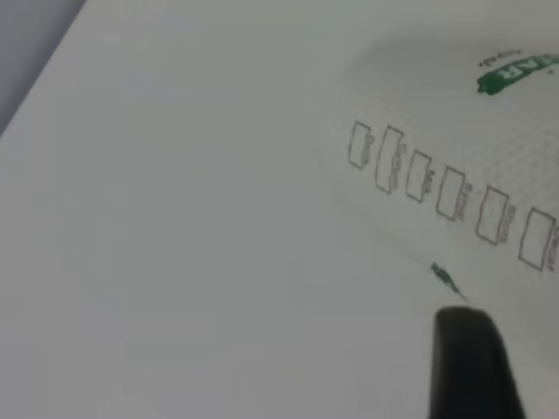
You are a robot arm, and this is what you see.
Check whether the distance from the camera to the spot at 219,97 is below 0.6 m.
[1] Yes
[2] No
[1] Yes
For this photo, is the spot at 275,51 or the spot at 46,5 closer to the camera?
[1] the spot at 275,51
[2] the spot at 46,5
[1] the spot at 275,51
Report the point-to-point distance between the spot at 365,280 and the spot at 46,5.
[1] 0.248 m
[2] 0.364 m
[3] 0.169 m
[1] 0.248 m
